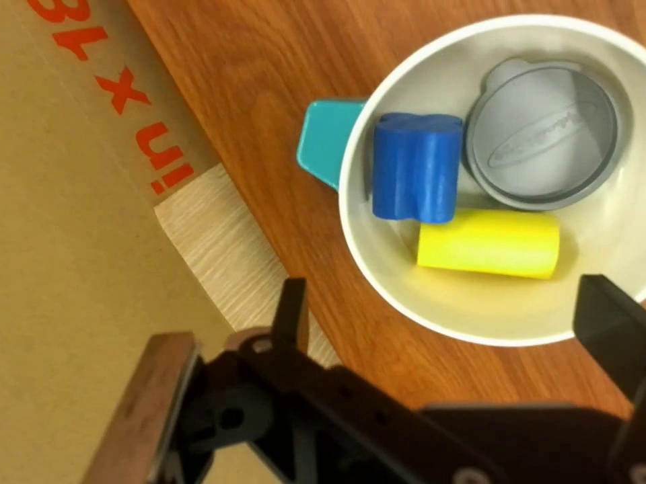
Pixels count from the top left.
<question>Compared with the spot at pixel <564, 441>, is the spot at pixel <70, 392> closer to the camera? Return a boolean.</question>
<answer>False</answer>
